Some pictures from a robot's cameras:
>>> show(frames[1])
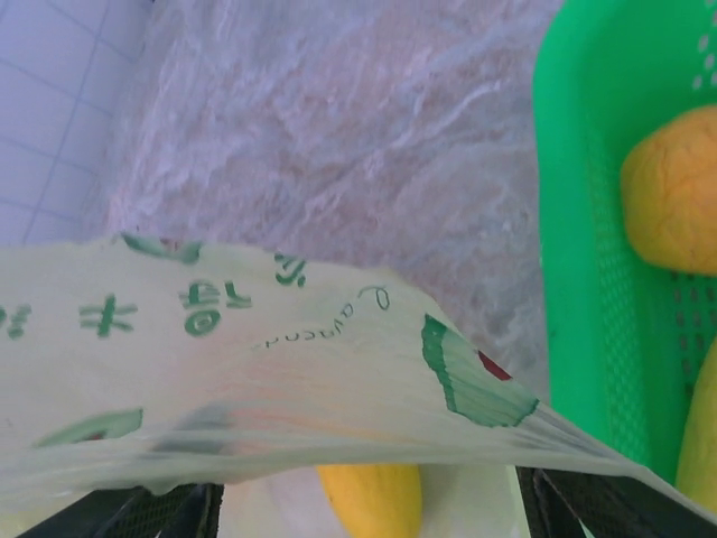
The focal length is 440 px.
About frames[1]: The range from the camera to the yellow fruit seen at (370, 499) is 22.4 centimeters.
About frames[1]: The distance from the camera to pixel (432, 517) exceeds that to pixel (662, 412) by 5.2 centimeters.
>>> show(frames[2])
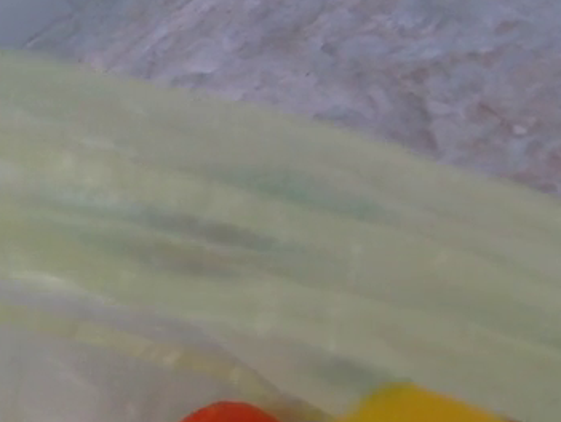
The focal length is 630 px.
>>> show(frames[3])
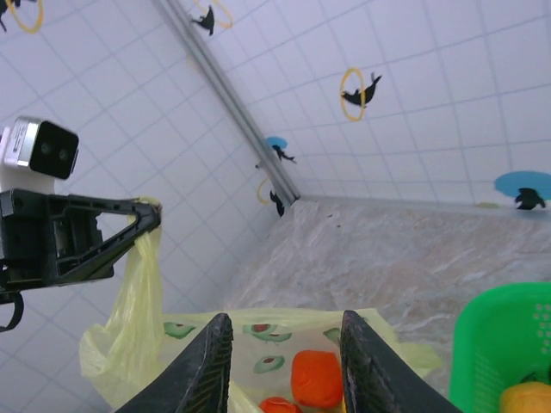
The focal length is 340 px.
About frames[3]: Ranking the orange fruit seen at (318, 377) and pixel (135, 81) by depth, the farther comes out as pixel (135, 81).
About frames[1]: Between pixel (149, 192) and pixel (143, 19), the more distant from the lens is pixel (143, 19).
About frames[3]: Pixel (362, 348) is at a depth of 7.0 centimeters.
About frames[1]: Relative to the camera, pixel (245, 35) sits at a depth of 45.5 centimeters.
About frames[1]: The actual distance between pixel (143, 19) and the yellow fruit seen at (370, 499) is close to 69.6 centimeters.
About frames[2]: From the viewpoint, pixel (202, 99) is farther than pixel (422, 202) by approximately 10.0 centimeters.
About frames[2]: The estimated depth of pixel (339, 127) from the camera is 37.9 centimeters.
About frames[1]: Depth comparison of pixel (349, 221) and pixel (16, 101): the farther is pixel (16, 101).
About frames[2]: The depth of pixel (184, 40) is 46.5 centimeters.
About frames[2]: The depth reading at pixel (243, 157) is 37.1 centimeters.
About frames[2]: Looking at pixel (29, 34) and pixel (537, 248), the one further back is pixel (29, 34).
